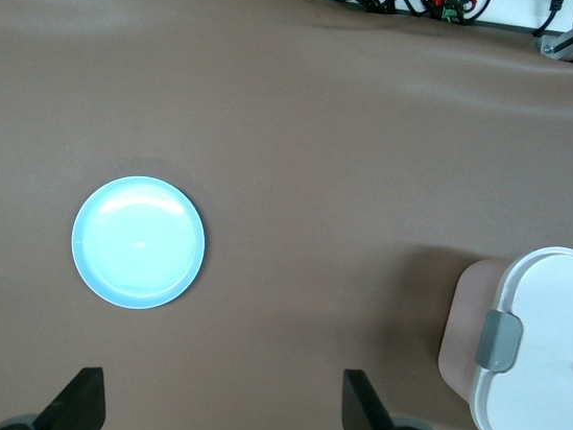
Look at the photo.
the handle/the blue plate farther from lens: the blue plate
the handle at (500, 341) / the blue plate at (138, 242) distance: 464mm
the blue plate real width: 187mm
